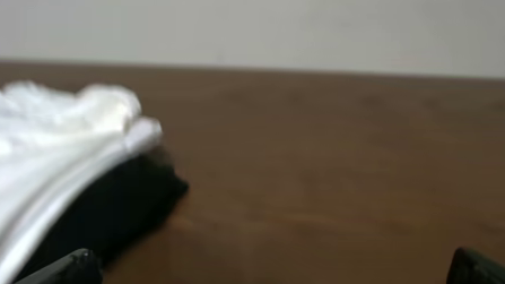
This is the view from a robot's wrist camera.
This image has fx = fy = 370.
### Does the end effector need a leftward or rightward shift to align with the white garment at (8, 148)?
left

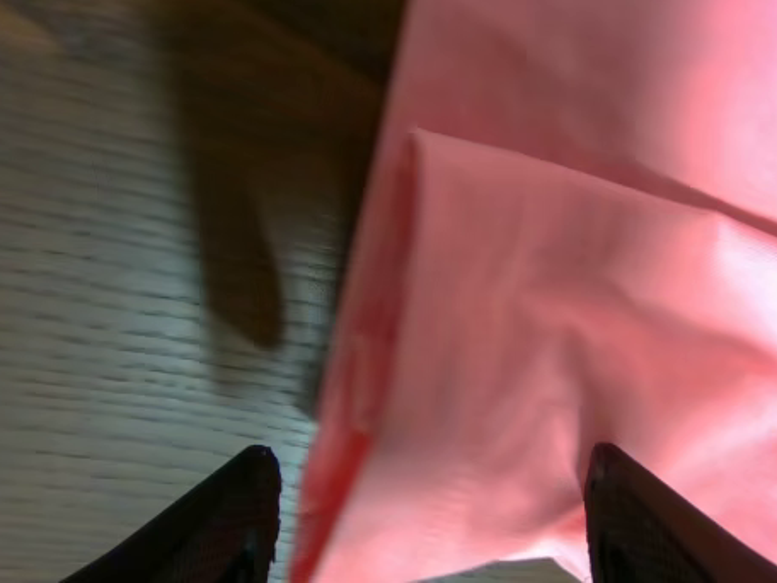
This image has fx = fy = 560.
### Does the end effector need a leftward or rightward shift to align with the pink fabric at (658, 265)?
right

